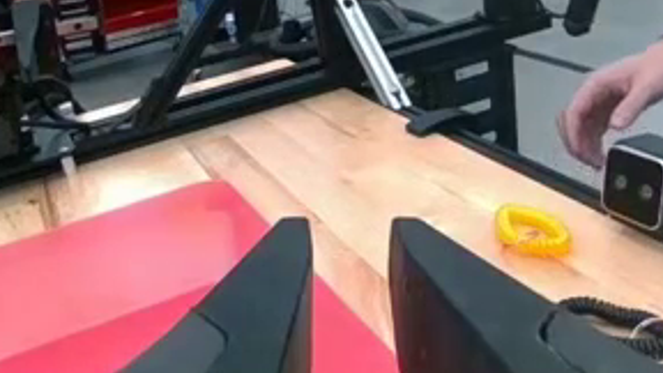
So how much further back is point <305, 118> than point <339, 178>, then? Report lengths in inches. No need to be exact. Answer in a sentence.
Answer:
The gap is 6 inches.
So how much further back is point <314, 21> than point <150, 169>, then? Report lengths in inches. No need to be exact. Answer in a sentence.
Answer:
The gap is 5 inches.
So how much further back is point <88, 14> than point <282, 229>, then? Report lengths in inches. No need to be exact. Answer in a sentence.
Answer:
The gap is 19 inches.
